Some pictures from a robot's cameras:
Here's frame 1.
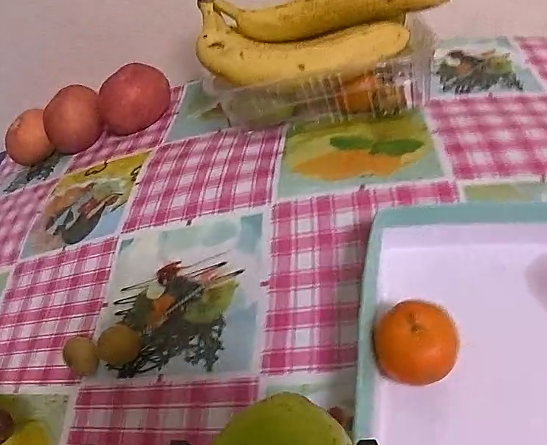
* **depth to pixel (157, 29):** 483 millimetres
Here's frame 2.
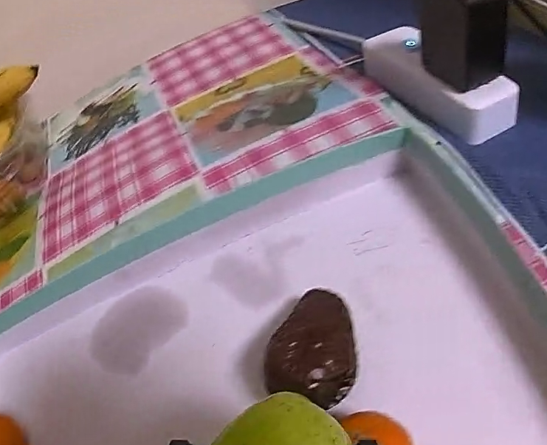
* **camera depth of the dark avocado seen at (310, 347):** 164 millimetres
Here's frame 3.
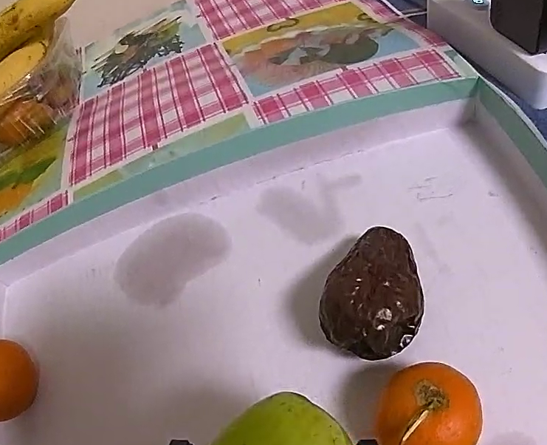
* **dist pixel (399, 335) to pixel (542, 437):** 68 millimetres
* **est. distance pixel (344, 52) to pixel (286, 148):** 105 millimetres
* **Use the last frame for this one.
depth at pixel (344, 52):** 282 millimetres
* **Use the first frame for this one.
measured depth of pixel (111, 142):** 482 millimetres
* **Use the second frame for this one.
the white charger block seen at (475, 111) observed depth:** 249 millimetres
